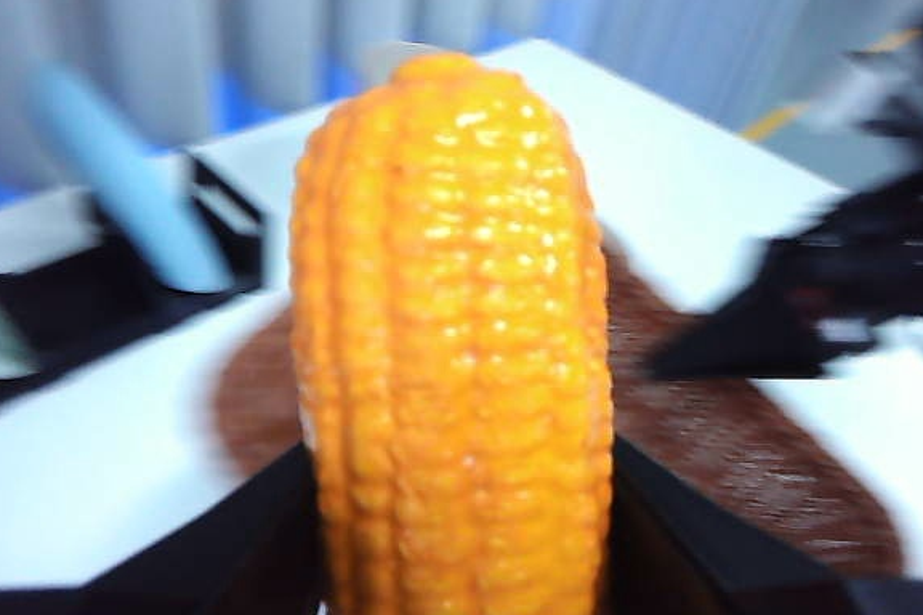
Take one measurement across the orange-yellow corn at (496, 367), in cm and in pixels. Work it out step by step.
Physical span ≈ 4.4 cm
Opposite edges: (297, 371), (610, 365)
Span in pixels = sqrt((610 - 297)^2 + (371 - 365)^2) = 313 px
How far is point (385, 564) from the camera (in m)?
0.094
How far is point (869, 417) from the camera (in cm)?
63.1
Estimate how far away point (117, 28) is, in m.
0.673
